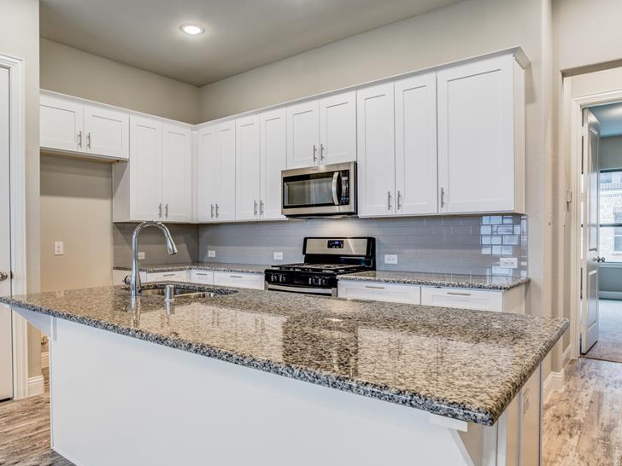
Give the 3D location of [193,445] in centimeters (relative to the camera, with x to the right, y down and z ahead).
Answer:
(-41, 75, 154)

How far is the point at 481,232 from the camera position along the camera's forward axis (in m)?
3.39

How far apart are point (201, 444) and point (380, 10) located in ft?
11.0

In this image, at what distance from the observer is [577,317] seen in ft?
13.6

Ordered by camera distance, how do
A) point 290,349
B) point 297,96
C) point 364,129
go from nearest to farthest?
point 290,349, point 364,129, point 297,96

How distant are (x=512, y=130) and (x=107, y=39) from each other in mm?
3431

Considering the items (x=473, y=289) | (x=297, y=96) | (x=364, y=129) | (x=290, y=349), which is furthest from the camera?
(x=297, y=96)

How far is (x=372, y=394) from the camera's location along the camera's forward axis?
848 millimetres

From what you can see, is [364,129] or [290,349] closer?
[290,349]

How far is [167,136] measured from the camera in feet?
14.9

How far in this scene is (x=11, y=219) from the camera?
303 centimetres

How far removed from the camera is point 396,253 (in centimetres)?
380

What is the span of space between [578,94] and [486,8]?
1.43m

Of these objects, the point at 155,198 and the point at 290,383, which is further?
the point at 155,198

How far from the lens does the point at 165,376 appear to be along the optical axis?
163cm

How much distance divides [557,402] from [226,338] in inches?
113

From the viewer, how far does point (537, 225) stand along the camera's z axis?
10.2ft

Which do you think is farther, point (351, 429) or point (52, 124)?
point (52, 124)

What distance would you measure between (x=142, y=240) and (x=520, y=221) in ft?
11.7

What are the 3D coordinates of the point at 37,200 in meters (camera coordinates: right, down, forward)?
(-1.99, -0.24, 3.17)

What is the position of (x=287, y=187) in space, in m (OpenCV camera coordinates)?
(-0.21, -0.41, 4.00)

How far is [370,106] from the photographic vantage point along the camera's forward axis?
139 inches

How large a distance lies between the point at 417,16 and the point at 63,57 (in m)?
3.14
